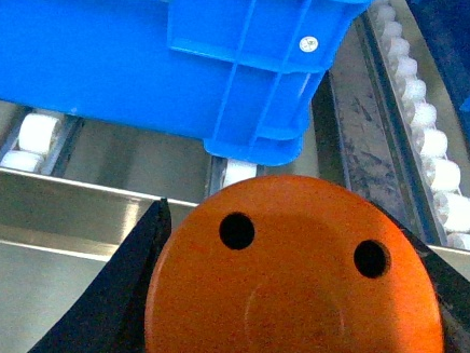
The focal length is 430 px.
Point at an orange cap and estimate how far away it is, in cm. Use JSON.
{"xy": [287, 284], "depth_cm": 6.6}
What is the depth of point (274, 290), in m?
0.07
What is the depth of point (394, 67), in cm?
46.3
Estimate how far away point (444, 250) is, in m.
0.28
